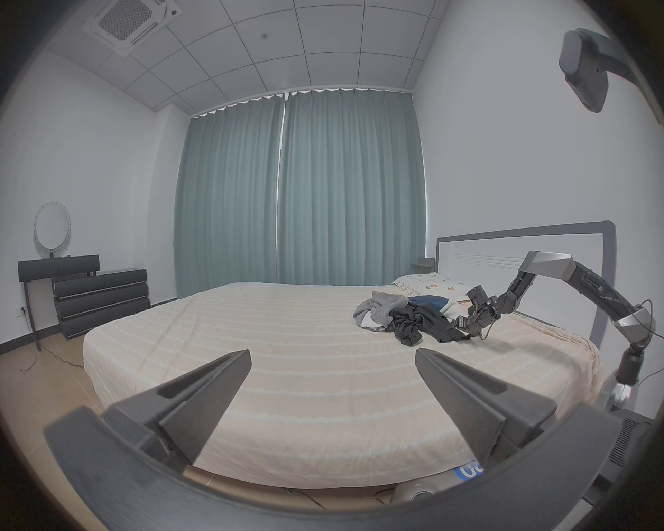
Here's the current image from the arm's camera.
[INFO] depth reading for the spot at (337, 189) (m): 1.9
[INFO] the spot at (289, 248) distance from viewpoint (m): 2.0
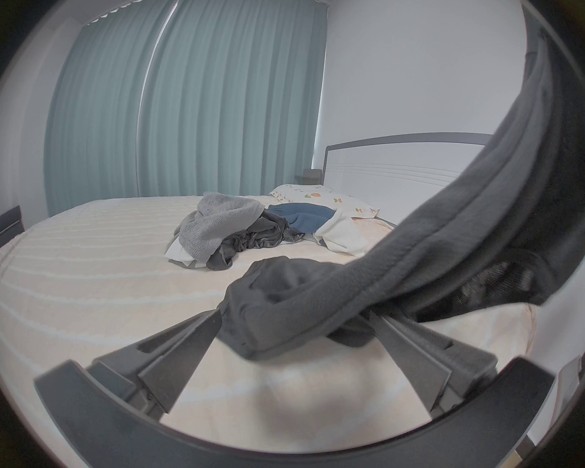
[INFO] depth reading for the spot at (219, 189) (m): 1.4
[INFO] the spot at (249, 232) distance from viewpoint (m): 0.4
